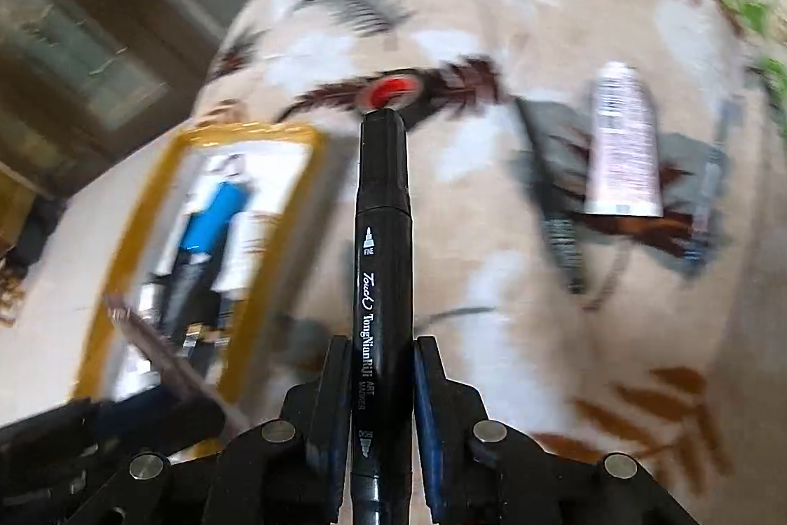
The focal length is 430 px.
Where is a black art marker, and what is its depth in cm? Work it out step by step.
Pixel: (382, 323)
Edge pixels: (353, 350), (413, 351)
Size in the image = sqrt((413 - 353)^2 + (351 - 350)^2) = 60 px
True size: about 1.6 cm
Depth = focal length * true size / size in the image = 430 * 1.6 / 60 = 11.5 cm
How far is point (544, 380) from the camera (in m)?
0.195
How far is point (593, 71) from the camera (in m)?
0.250
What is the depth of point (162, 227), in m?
0.388
